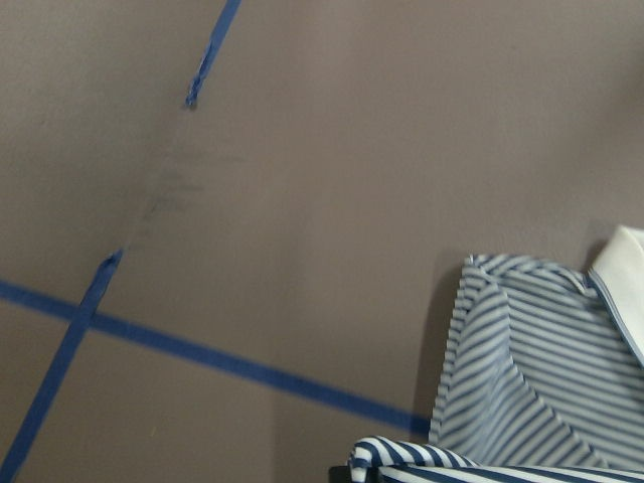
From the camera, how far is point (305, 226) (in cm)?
29.2

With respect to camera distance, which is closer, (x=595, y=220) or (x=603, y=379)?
(x=603, y=379)

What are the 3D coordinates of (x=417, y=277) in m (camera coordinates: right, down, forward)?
(0.058, 0.020, 0.287)

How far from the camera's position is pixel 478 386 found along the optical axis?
261mm

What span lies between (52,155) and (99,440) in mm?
175

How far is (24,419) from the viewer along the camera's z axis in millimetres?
243

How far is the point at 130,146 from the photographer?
0.301 meters

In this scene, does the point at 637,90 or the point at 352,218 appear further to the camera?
the point at 637,90

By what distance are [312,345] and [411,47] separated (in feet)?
0.753

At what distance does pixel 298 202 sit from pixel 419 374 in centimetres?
12.7

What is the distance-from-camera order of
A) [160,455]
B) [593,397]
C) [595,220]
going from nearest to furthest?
1. [160,455]
2. [593,397]
3. [595,220]

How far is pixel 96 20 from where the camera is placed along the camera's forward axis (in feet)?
1.091

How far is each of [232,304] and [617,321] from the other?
22.4 centimetres

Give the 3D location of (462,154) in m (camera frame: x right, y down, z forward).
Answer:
(0.095, -0.061, 0.318)

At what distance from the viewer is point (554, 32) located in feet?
1.189

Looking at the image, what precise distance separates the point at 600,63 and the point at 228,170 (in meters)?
0.292

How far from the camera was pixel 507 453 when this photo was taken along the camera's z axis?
25.3 cm

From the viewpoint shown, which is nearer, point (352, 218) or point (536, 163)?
point (352, 218)

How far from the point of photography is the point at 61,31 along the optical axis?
32.7 cm

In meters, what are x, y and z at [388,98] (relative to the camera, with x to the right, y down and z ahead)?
(0.047, -0.103, 0.330)

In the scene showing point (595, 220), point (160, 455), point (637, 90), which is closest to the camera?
point (160, 455)

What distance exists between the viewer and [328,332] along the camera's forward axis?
27.1 cm
